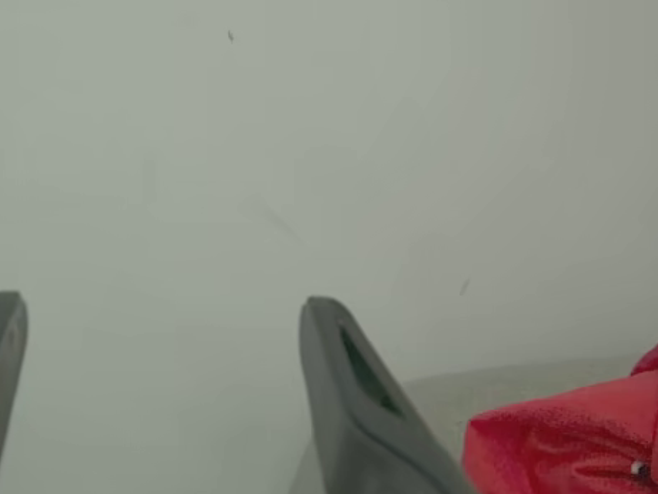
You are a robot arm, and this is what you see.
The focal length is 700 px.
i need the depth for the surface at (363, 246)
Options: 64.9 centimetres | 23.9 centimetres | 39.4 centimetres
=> 64.9 centimetres
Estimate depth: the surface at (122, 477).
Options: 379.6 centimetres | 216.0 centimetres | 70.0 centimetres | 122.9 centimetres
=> 70.0 centimetres
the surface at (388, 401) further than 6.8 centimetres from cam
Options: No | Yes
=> Yes
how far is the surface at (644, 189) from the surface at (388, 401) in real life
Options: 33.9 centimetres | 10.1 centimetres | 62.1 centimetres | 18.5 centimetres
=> 62.1 centimetres
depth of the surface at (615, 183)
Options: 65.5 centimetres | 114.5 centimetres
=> 65.5 centimetres
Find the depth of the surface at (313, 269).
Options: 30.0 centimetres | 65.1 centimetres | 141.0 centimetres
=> 65.1 centimetres
